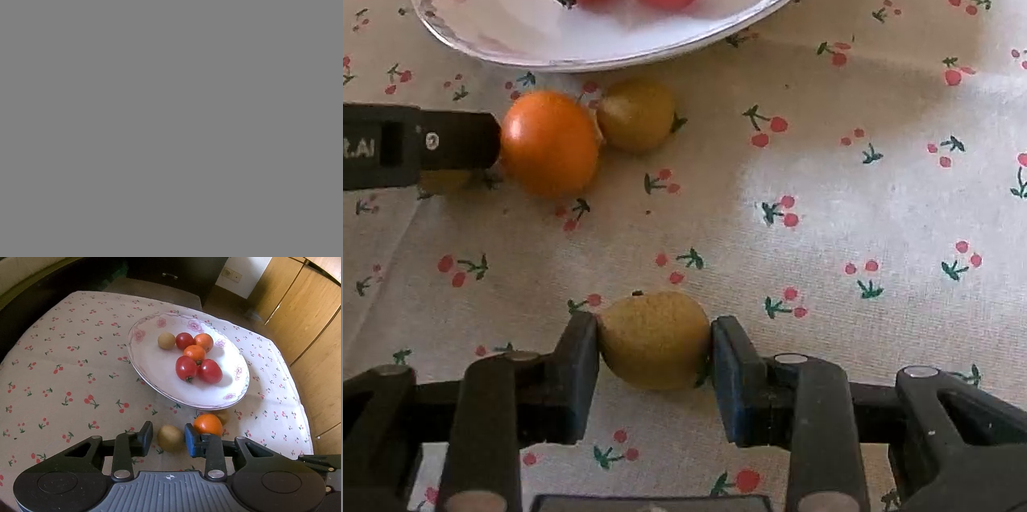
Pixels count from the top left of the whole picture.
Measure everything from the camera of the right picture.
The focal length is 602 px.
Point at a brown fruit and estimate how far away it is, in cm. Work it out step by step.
Location: (654, 341)
Opposite edges: (650, 291), (662, 392)
Span in the image = sqrt((662 - 650)^2 + (392 - 291)^2) = 102 px
Physical span: about 2.4 cm
Distance = focal length * physical span / span in the image = 602 * 2.4 / 102 = 14.2 cm
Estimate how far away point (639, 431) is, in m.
0.164
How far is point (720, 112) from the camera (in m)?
0.210
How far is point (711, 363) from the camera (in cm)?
13.7
